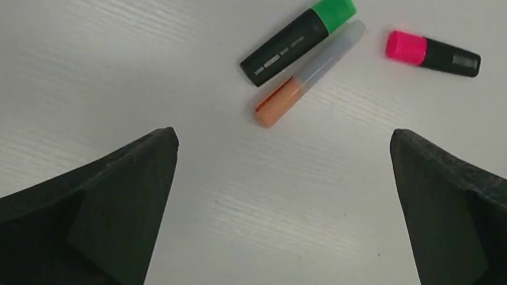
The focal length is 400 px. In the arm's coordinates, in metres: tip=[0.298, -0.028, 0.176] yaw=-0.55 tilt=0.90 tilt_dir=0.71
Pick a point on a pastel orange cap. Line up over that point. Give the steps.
Pastel orange cap: at (277, 104)
Spot straight below the gripper: (213, 104)
Offset right in the picture ≈ 0.046 m
Offset up in the picture ≈ 0.000 m
Picture right, in the arm's axes = (cos(yaw), sin(yaw)) = (cos(-0.55), sin(-0.55)) = (0.853, -0.523)
Picture up, in the arm's axes = (-sin(yaw), cos(yaw)) = (0.523, 0.853)
Move = offset right × picture right + offset up × picture up = 0.046 × (0.853, -0.523) + 0.000 × (0.523, 0.853) = (0.039, -0.024) m
New position = tip + move = (0.298, -0.028) + (0.039, -0.024) = (0.337, -0.052) m
Distance to move = √(0.039² + (-0.024)²) = 0.046 m
Lined up before the move (within 0.02 m)? 0.046 ≥ 0.02, so no
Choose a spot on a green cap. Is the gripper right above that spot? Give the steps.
Green cap: at (333, 6)
Spot straight below the gripper: (213, 104)
Offset right in the picture ≈ 0.095 m
Offset up in the picture ≈ 0.077 m
Picture right, in the arm's axes = (cos(yaw), sin(yaw)) = (cos(-0.55), sin(-0.55)) = (0.853, -0.523)
Picture up, in the arm's axes = (-sin(yaw), cos(yaw)) = (0.523, 0.853)
Move = offset right × picture right + offset up × picture up = 0.095 × (0.853, -0.523) + 0.077 × (0.523, 0.853) = (0.121, 0.016) m
New position = tip + move = (0.298, -0.028) + (0.121, 0.016) = (0.419, -0.012) m
Distance to move = √(0.121² + 0.016²) = 0.122 m
Lined up (within 0.02 m)? 0.122 ≥ 0.02, so no
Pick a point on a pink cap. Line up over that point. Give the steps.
Pink cap: at (404, 45)
Spot straight below the gripper: (213, 104)
Offset right in the picture ≈ 0.164 m
Offset up in the picture ≈ 0.047 m
Picture right, in the arm's axes = (cos(yaw), sin(yaw)) = (cos(-0.55), sin(-0.55)) = (0.853, -0.523)
Picture up, in the arm's axes = (-sin(yaw), cos(yaw)) = (0.523, 0.853)
Move = offset right × picture right + offset up × picture up = 0.164 × (0.853, -0.523) + 0.047 × (0.523, 0.853) = (0.164, -0.046) m
New position = tip + move = (0.298, -0.028) + (0.164, -0.046) = (0.462, -0.074) m
Distance to move = √(0.164² + (-0.046)²) = 0.170 m
Lined up before the move (within 0.02 m)? 0.170 ≥ 0.02, so no
